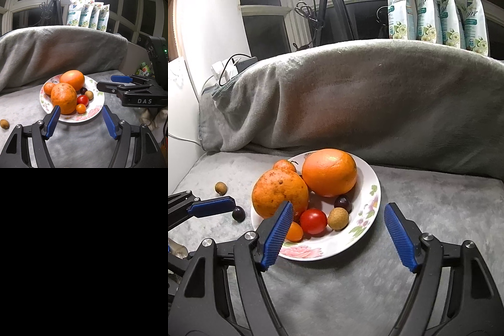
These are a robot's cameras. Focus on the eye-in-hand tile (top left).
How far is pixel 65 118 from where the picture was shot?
0.154 metres

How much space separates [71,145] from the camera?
12.9 centimetres

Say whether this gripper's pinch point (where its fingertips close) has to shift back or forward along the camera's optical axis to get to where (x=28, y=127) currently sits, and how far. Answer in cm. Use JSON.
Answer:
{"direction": "back", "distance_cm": 6.5}

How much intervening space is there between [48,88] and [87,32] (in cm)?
21.8

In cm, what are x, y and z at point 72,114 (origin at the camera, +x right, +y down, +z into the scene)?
(-2.8, 7.3, 18.2)

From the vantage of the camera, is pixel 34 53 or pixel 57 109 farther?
pixel 34 53

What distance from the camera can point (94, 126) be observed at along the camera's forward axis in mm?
172

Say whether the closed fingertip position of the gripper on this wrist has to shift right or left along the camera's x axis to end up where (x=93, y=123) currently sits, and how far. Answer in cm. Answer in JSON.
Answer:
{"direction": "right", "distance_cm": 2.9}

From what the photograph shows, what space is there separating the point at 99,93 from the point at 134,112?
14.0cm

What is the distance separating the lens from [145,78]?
0.140m

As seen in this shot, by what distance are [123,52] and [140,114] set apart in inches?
12.42

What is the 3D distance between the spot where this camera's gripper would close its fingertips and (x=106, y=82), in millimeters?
61

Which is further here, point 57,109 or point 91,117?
point 91,117

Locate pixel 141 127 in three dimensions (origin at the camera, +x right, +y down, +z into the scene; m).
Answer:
(0.064, 0.046, 0.060)

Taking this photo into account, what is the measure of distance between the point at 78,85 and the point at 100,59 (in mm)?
178

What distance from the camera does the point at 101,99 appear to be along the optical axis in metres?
0.210

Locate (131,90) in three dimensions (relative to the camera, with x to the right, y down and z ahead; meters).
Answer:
(0.072, 0.009, 0.105)

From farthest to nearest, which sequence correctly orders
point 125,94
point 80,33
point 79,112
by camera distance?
point 80,33
point 79,112
point 125,94

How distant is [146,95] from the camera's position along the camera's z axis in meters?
0.079

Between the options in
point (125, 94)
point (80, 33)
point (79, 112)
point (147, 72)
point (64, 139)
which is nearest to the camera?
point (125, 94)

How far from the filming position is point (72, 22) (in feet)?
1.071

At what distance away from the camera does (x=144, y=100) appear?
0.081m

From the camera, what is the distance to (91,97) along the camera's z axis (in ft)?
0.721

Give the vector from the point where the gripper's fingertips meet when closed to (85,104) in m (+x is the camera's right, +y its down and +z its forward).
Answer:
(0.007, 0.013, 0.067)

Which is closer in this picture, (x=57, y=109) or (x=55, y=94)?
(x=57, y=109)

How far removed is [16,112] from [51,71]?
0.570 feet

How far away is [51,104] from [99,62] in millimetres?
260
